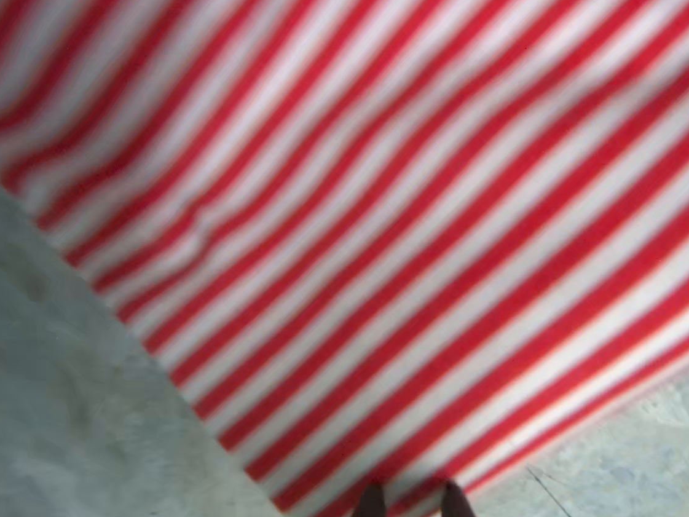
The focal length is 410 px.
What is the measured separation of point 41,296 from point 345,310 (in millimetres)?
92

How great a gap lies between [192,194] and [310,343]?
0.05 m

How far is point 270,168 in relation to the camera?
10.6 cm

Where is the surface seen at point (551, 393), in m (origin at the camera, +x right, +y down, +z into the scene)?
(0.061, 0.037, 0.112)

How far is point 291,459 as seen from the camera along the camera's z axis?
13.3 cm

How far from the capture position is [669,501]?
124 millimetres

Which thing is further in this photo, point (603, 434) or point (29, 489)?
point (29, 489)

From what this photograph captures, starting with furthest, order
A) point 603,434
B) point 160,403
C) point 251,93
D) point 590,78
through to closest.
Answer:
point 160,403, point 603,434, point 251,93, point 590,78

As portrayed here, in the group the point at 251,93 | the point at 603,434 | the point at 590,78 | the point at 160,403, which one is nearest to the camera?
the point at 590,78

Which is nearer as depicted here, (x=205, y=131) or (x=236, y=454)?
(x=205, y=131)

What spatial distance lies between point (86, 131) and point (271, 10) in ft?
0.18

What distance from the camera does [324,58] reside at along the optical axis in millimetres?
93

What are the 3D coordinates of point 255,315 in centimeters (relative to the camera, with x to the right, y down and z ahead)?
(-2.4, 1.5, 12.4)

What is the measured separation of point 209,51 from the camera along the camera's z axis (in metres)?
0.10

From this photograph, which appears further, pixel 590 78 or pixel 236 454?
pixel 236 454

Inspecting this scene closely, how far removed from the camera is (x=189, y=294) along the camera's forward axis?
0.13 metres

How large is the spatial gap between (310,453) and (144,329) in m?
0.06

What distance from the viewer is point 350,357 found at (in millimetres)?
122

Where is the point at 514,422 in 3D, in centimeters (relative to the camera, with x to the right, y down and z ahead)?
(5.0, 4.5, 11.5)

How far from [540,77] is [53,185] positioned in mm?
124

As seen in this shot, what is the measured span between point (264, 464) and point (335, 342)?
46mm

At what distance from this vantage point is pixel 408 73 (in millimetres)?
89

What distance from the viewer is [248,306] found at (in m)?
0.12
